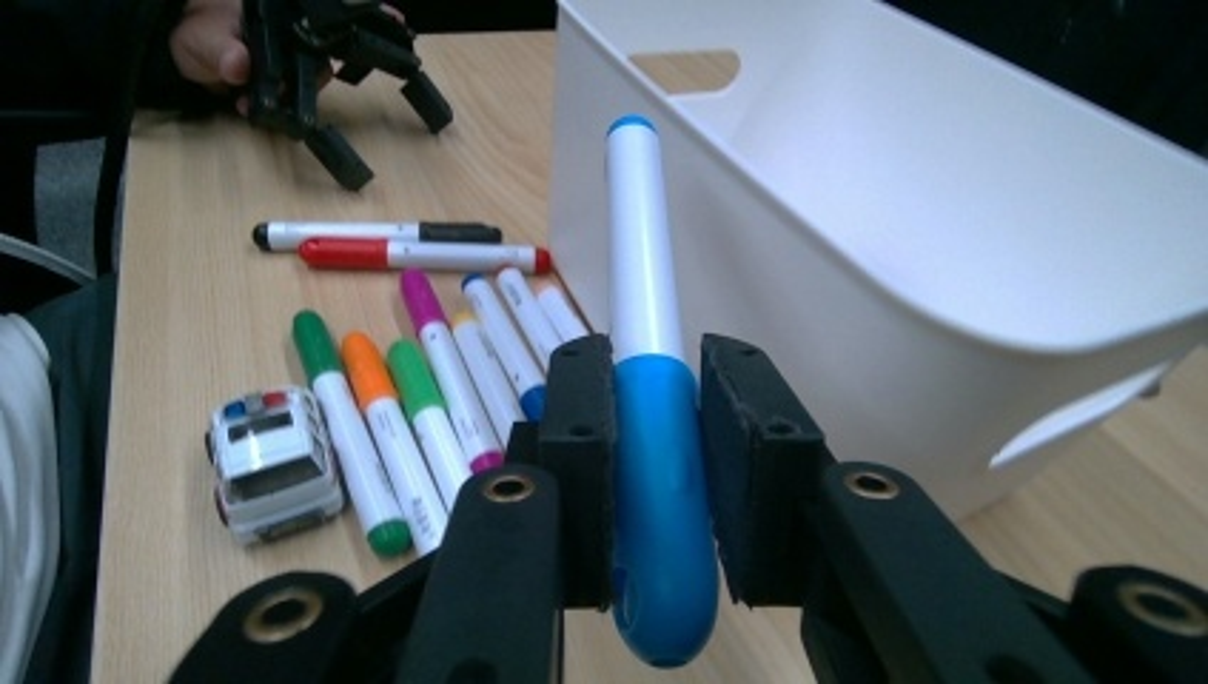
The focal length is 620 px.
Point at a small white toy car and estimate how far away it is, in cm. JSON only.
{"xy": [277, 491], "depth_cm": 21.9}
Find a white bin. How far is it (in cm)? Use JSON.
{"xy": [941, 229], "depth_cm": 31.8}
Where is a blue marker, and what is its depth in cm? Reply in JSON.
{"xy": [665, 557], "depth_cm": 8.3}
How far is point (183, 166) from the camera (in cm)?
38.8
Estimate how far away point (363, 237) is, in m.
0.344
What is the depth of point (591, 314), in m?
0.320
